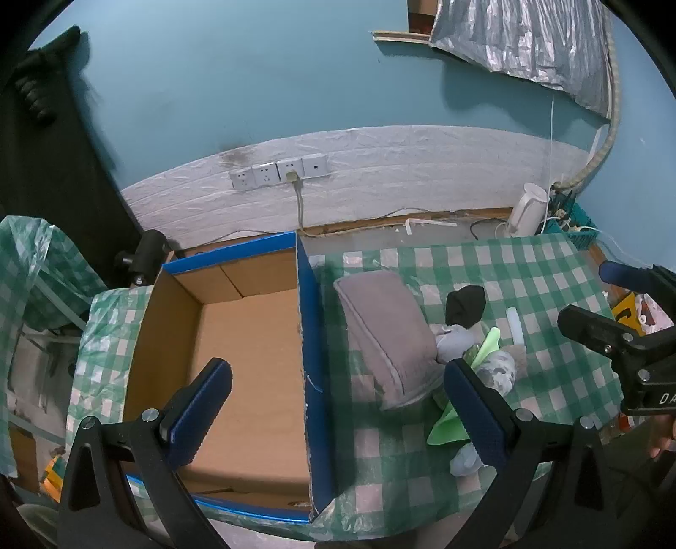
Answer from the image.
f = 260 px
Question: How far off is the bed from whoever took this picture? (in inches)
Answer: Bed not visible

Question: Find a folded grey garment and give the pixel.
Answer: (388, 337)

